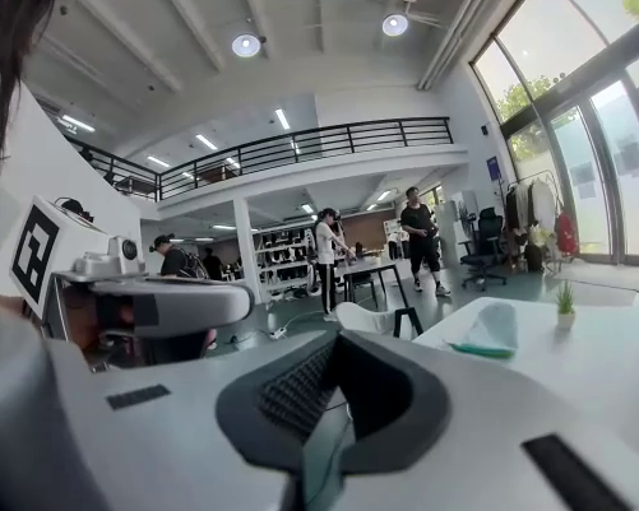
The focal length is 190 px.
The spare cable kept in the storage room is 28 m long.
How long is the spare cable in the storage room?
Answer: The spare cable in the storage room is 28 m long.
I need to know which is nearer the camera, the spot at pixel (297, 97) or the point at (486, 329).
Answer: The point at (486, 329), by the look of it.
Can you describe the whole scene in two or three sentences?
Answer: This is a wide-angle view inside a large, bright room with a high ceiling, a railed upper level and tall windows on the right. Several people are standing around the room, some near tables and shelves, and a rack of clothes stands by the windows. In the foreground are the dark jaws of a gripper, with a white table to the right holding a small green plant and a pale, bag-like item.
depth of the spot at pixel (375, 111)
Use m.
Answer: Estimated at 3.61 m.
Please estimate how far the point at (486, 329) lies from the spot at pixel (297, 97). Use m.
Answer: My estimate is 5.27 m.
Judging from the image, how far is the spot at pixel (431, 310) from the spot at pixel (272, 314)? Use m.
Answer: About 2.60 m, straight-line.
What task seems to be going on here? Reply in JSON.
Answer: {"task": "unclear", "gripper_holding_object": false, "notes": "The gripper's jaws are open and empty, near a white table with a small potted plant and a pale bag-like item on it."}
